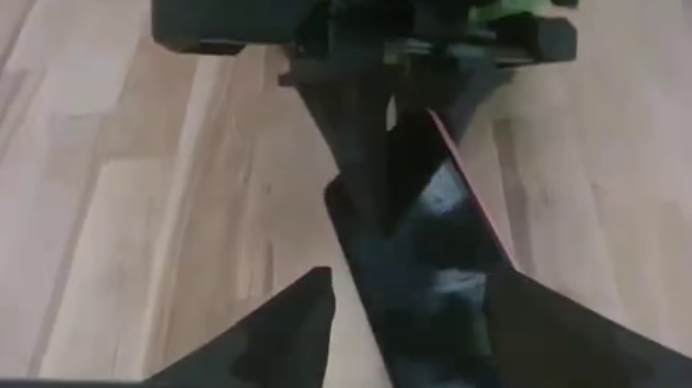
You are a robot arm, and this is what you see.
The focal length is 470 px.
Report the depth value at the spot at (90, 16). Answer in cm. about 33.6 cm
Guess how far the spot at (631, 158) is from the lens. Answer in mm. about 239 mm
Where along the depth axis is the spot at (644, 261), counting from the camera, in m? about 0.212 m
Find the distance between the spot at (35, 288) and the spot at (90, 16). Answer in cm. about 20.1 cm
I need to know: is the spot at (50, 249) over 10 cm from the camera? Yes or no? yes
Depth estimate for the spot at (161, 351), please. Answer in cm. about 21.5 cm
